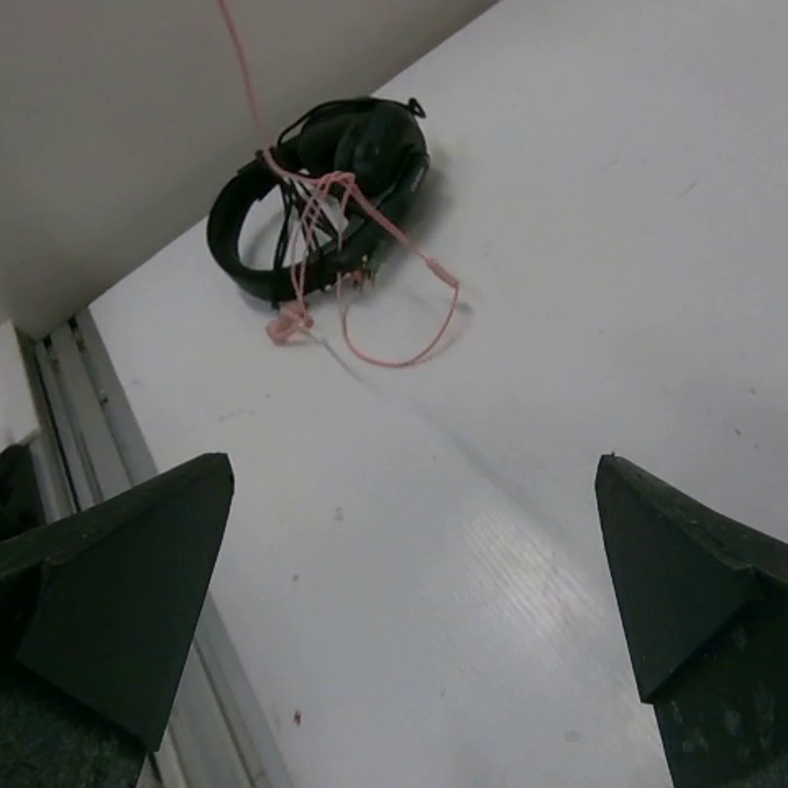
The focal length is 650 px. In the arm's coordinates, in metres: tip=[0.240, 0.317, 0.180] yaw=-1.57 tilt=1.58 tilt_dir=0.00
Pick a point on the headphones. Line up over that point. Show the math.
Headphones: pixel (371, 138)
Spot straight below the gripper: (567, 676)
Gap right in the image ~ -0.076 m
Gap up in the image ~ 0.344 m
Image right, in the arm's axes = (cos(yaw), sin(yaw)) = (cos(-1.57), sin(-1.57)) = (0.001, -1.000)
Image up, in the arm's axes = (-sin(yaw), cos(yaw)) = (1.000, 0.001)
Move = gap right * image right + gap up * image up = -0.076 * (0.001, -1.000) + 0.344 * (1.000, 0.001) = (0.344, 0.076) m
Target = tip + move = (0.240, 0.317) + (0.344, 0.076) = (0.584, 0.393) m
Distance to move = sqrt(0.344**2 + 0.076**2) = 0.352 m
Lined up to begin with (within 0.02 m)? 0.352 >= 0.02, so no
